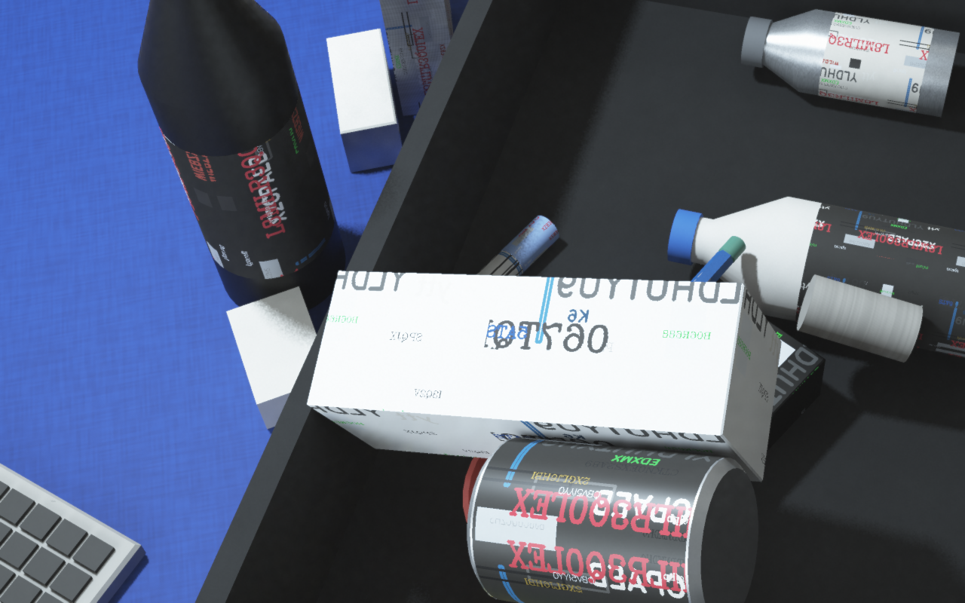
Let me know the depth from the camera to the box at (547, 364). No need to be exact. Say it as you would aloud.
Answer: Seventy centimetres
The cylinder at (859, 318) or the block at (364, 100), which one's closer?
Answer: The cylinder
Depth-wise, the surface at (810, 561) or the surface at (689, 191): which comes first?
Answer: The surface at (810, 561)
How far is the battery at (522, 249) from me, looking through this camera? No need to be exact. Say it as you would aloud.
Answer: Ninety-two centimetres
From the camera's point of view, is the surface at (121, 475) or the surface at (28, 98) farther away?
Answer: The surface at (28, 98)
